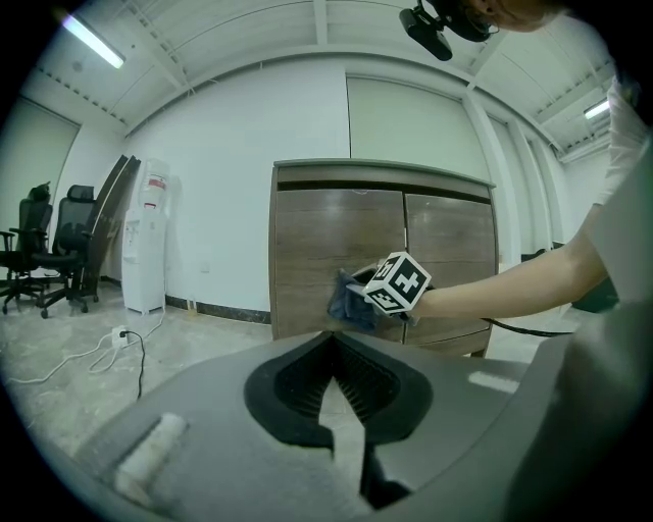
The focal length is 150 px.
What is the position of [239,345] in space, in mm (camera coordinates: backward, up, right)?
(-653, -445, -444)

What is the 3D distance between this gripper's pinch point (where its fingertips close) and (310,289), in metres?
0.292

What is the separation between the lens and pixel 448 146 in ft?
3.412

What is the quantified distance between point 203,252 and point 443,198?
1.378 meters

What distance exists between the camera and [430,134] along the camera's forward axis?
1.049 meters

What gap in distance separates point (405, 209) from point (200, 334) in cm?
113.6

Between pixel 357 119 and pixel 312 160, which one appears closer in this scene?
pixel 312 160

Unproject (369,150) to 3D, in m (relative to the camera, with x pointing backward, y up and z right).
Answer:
(-1.084, 0.882, 0.352)

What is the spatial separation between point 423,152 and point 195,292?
2209mm

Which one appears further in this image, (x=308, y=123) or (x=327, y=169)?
(x=308, y=123)

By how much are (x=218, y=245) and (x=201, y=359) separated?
2.391ft

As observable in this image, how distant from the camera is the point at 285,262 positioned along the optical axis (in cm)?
39.7

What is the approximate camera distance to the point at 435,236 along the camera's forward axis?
38.5 centimetres

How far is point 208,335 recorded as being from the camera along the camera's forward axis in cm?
68.1

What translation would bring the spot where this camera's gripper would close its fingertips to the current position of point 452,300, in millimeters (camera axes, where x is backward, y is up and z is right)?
(-97, -17, 200)

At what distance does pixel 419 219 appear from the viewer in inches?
15.23

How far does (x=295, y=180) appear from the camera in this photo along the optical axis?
396 millimetres

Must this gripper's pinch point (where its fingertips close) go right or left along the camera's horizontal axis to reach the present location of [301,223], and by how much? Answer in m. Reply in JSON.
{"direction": "left", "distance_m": 0.075}

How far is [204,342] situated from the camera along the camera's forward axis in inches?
24.18

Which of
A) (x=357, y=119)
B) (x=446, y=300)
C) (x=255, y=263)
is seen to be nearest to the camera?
(x=446, y=300)

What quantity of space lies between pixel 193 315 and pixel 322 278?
1.158 metres

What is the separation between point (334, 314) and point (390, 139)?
4.792 ft

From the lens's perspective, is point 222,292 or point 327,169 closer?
point 327,169

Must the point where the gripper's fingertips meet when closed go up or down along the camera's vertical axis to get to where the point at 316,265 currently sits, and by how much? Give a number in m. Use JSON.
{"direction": "up", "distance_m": 0.033}

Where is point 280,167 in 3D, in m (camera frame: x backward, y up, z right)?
(-0.396, 0.260, -0.135)

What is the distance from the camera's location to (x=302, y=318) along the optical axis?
39.6 centimetres

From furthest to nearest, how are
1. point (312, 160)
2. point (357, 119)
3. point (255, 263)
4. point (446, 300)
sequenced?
point (357, 119) → point (255, 263) → point (312, 160) → point (446, 300)
